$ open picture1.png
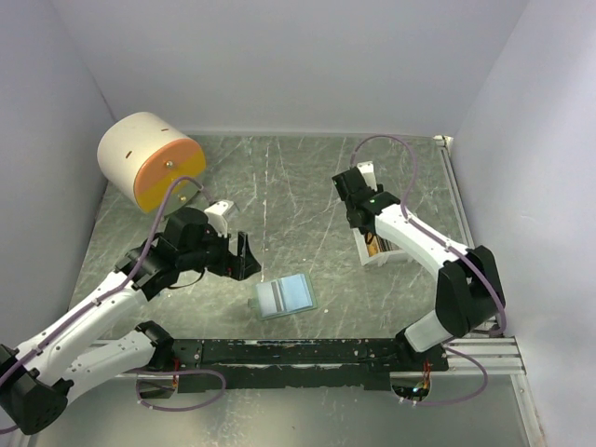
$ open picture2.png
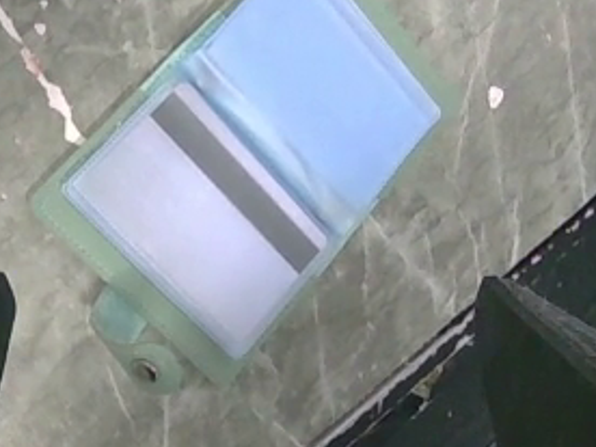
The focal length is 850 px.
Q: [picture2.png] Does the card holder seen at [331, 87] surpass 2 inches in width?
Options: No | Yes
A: Yes
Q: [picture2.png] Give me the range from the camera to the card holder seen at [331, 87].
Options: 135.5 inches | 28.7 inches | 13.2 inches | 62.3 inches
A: 13.2 inches
